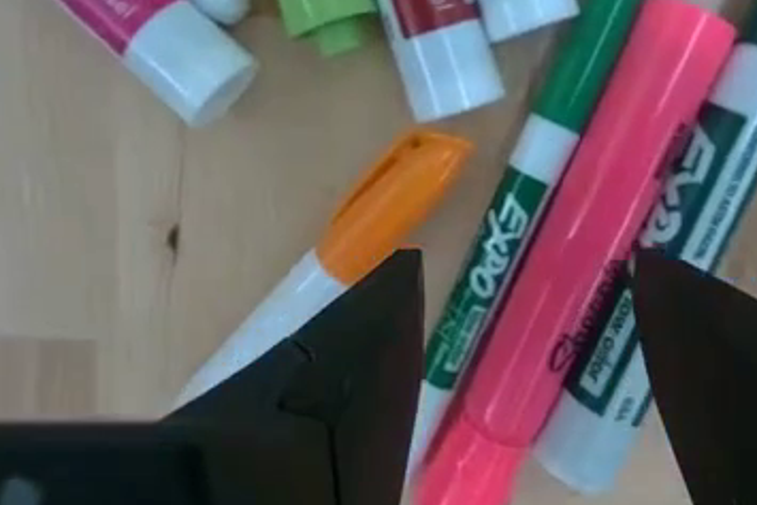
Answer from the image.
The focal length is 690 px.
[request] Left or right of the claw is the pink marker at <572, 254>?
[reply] right
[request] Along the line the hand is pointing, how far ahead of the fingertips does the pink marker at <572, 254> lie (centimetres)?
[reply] 2.3
